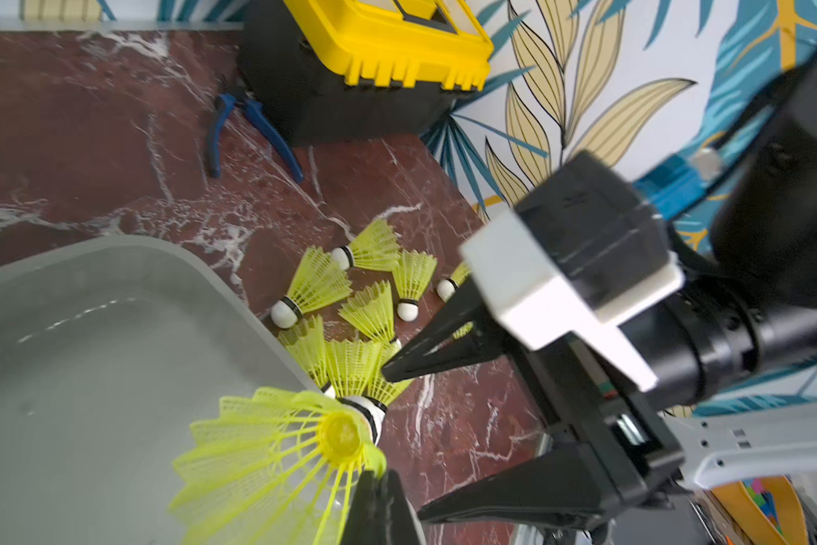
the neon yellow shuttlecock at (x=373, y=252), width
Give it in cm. From the image, the width of the neon yellow shuttlecock at (x=373, y=252) is estimated at 6.2 cm.
